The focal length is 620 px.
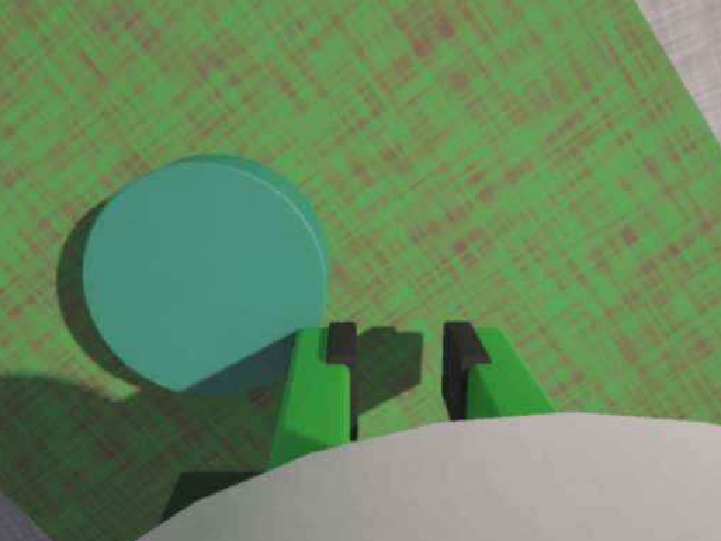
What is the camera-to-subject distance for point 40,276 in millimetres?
159

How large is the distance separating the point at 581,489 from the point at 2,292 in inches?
6.65

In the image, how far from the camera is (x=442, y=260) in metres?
0.160

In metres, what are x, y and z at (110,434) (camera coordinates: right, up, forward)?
(-0.071, -0.046, 0.173)

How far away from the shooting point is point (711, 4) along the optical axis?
0.144m

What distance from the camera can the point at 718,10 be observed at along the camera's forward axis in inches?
5.70

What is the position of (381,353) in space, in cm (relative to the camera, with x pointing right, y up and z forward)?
(0.6, -2.2, 16.7)

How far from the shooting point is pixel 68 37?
142 millimetres

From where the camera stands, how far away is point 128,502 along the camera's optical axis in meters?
0.179

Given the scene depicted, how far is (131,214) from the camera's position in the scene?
134mm

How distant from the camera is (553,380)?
171 millimetres
